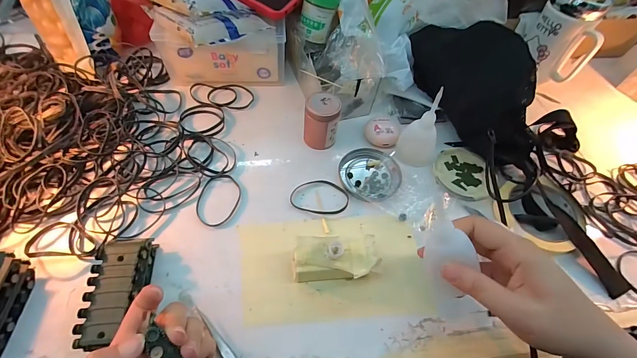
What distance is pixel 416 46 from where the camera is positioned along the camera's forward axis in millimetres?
482

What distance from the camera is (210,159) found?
39.9 cm

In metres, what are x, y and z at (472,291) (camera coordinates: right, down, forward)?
(0.118, 0.086, 0.238)

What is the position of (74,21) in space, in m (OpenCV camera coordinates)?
(-0.316, -0.203, 0.403)

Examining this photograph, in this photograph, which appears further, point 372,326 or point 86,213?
point 86,213

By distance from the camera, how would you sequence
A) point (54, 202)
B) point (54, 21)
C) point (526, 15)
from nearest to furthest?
point (54, 202) < point (54, 21) < point (526, 15)

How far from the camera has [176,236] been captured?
13.51 inches

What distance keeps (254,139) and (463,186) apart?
287 millimetres

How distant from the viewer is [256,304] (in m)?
0.308

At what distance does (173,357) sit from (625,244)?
0.497 m

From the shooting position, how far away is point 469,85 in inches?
15.72

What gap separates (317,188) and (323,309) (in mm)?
142

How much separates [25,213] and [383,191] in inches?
15.63

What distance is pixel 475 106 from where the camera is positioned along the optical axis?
0.398 metres

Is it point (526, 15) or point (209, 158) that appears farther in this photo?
point (526, 15)

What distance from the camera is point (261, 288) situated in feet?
1.040

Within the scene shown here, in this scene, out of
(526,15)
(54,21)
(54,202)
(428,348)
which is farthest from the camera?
(526,15)

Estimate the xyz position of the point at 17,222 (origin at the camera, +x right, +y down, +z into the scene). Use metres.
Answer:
(-0.315, 0.046, 0.325)

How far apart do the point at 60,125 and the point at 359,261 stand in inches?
15.50

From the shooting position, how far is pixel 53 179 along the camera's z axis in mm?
358

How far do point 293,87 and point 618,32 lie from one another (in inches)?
25.13

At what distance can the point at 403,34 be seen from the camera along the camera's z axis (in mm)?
476

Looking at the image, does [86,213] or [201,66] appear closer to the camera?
[86,213]
